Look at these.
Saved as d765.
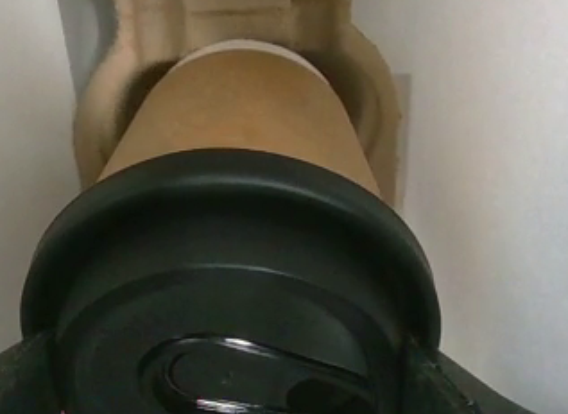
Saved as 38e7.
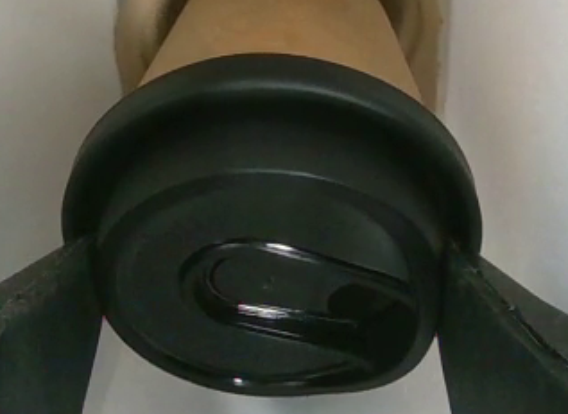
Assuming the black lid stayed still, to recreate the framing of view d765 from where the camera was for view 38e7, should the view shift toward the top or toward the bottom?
Toward the top.
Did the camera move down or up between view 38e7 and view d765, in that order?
Up.
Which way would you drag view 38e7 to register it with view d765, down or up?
Down.
